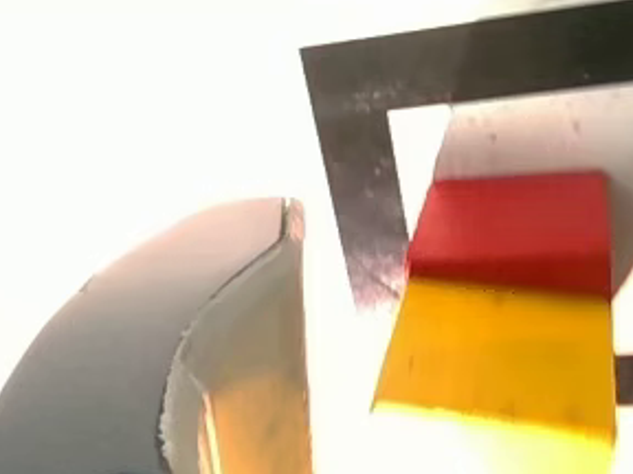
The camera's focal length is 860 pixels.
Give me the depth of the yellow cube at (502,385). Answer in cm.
14.6 cm
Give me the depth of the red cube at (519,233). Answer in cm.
17.8 cm
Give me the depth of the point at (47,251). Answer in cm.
24.8 cm
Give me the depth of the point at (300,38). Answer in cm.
19.9 cm
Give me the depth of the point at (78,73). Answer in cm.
21.8 cm
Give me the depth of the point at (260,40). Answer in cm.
20.2 cm
